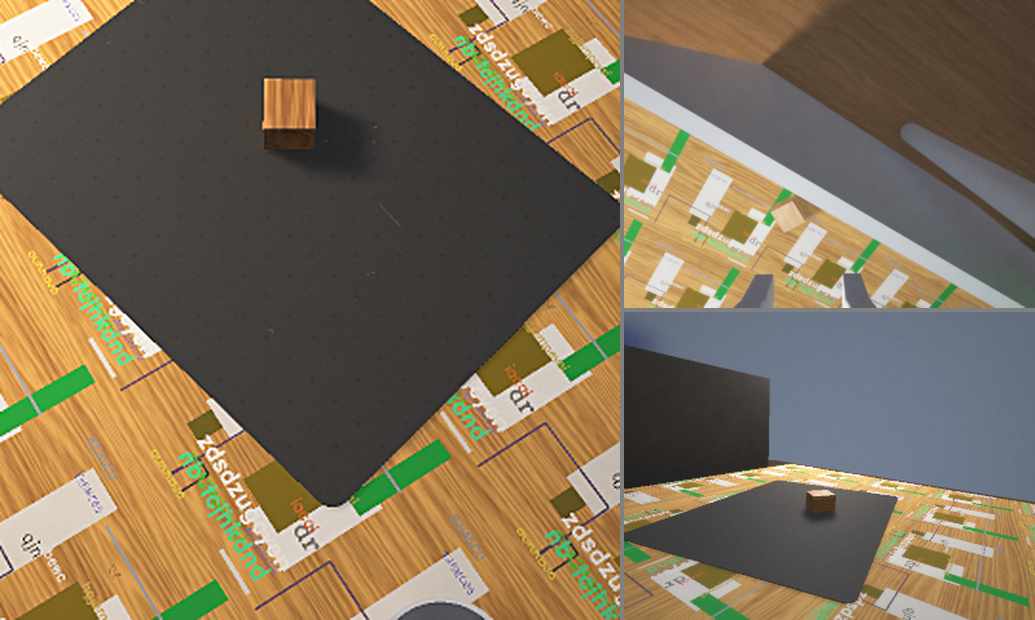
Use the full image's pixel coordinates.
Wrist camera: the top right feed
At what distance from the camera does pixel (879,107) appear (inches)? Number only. 49
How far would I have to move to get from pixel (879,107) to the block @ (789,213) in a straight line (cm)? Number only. 92
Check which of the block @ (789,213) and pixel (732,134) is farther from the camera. block @ (789,213)
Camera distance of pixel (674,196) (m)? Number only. 0.43
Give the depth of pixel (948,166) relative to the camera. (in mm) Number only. 807
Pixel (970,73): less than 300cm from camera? yep
